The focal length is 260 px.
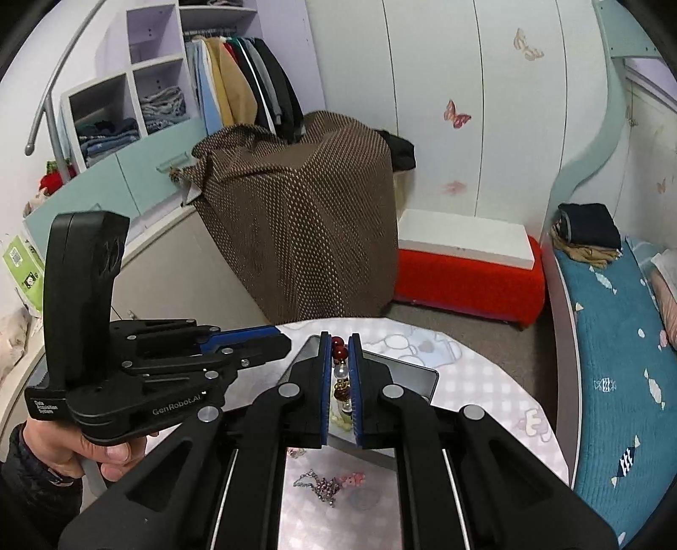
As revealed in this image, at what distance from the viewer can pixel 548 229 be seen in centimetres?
93.5

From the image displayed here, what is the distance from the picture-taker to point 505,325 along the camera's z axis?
1.08m

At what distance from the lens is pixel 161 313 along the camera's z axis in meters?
0.71

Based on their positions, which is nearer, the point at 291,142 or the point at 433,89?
the point at 433,89

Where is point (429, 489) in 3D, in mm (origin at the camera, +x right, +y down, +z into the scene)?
(19, 45, 38)

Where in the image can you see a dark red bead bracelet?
(339, 351)

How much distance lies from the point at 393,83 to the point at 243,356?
122.4cm

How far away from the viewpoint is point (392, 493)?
18.8cm

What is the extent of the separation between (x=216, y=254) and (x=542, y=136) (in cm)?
144.0

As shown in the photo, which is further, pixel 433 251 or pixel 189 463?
pixel 433 251

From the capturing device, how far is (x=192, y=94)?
2.283 ft

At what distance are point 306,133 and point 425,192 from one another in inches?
25.24

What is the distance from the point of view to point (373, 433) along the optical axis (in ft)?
0.20

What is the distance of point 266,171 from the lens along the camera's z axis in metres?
0.61

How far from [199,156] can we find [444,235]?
1020 mm

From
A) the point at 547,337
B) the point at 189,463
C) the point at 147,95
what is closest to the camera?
the point at 189,463

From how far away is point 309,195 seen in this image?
1.933 ft

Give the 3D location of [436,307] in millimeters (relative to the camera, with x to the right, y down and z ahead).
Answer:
(471, 154, 1186)
